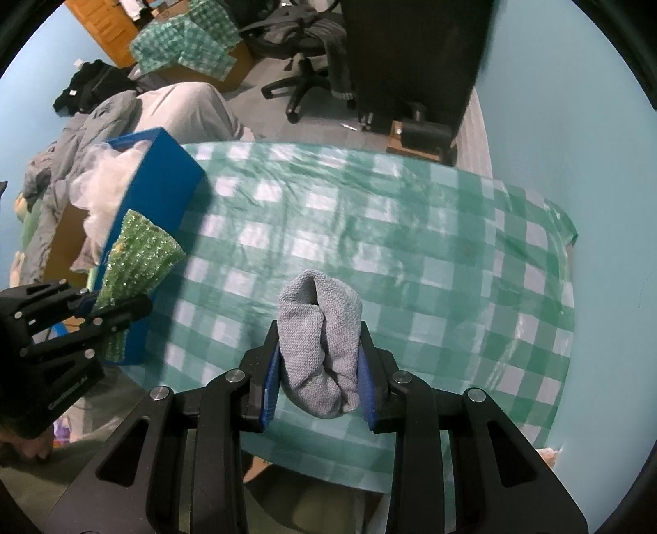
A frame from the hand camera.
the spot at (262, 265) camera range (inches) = 11
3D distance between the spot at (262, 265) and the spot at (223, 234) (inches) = 3
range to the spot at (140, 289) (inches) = 6
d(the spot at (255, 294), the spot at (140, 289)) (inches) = 6
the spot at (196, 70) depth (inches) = 41
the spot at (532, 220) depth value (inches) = 9
